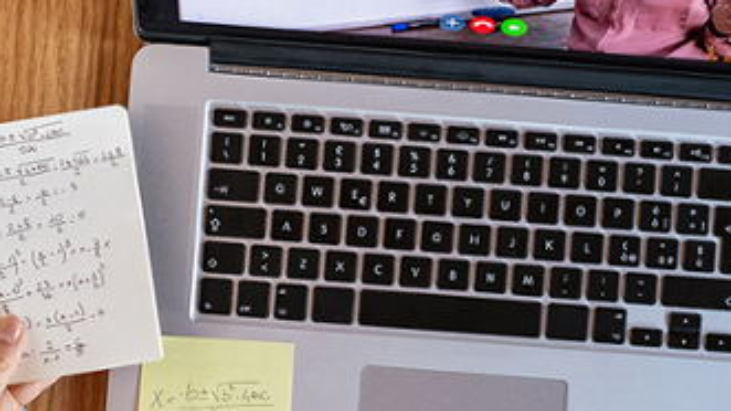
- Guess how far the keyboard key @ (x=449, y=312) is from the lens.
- Looks like 62.4 cm.
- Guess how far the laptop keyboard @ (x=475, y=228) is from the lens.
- Looks like 62.9 cm.
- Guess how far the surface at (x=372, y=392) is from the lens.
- Looks like 62.4 cm.
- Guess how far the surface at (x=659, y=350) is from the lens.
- Looks like 62.7 cm.
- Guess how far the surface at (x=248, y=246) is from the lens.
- Looks like 62.6 cm.
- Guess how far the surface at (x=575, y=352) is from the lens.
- Looks like 62.6 cm.
